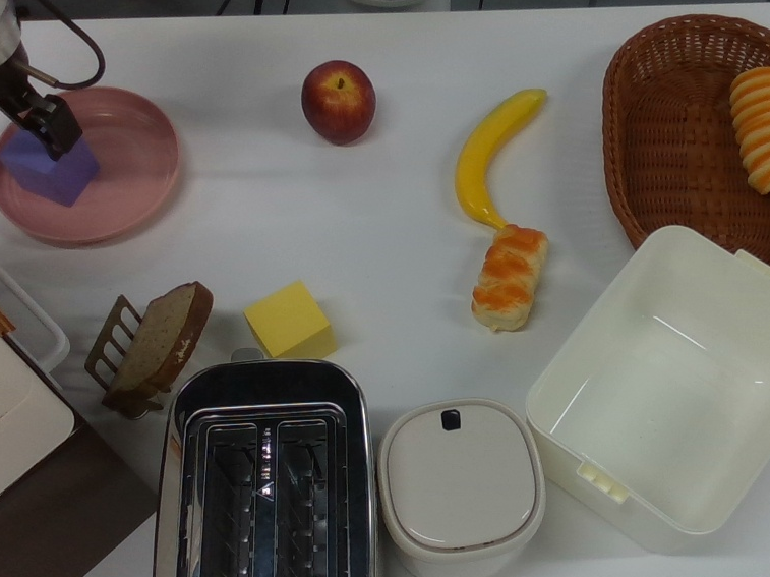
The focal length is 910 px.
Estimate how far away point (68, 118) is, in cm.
84.7
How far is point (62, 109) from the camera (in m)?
0.83
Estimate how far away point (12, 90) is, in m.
0.80
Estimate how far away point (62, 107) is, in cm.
83.1
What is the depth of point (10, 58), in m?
0.78
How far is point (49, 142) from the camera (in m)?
0.87
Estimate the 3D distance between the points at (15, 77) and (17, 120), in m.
0.06
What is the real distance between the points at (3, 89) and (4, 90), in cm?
0.3
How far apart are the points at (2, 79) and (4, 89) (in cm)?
1.4
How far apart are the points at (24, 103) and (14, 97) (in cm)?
1.0
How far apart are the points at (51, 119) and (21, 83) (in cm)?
3.7
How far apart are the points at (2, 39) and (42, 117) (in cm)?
9.8
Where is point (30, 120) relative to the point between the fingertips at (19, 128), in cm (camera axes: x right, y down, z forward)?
3.9, 0.7, -6.1
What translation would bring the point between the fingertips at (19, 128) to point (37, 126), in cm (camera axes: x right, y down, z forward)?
4.5, 1.2, -5.9
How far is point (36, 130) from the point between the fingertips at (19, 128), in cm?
7.6
